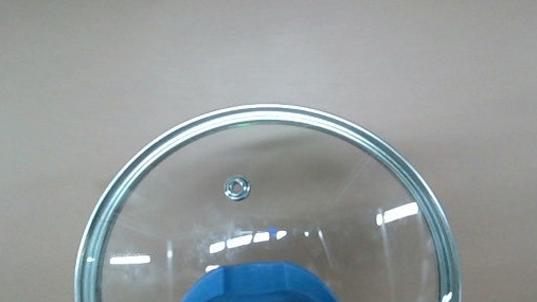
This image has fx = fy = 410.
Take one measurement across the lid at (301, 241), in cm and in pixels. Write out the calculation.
True span: about 17.0 cm
Endpoints: (87, 227), (456, 252)
Span in the image = sqrt((456 - 87)^2 + (252 - 227)^2) = 370 px
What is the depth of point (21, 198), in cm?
34.8
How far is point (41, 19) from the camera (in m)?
0.33
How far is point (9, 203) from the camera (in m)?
0.35
